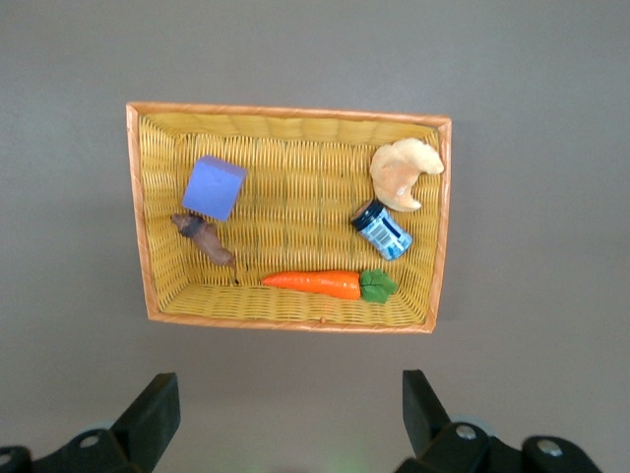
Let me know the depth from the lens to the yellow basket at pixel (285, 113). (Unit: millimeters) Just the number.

454

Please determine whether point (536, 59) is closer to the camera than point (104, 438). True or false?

false

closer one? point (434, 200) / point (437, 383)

point (434, 200)

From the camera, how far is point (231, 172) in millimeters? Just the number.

477

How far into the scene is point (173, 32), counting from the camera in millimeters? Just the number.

496

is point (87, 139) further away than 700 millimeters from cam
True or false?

false

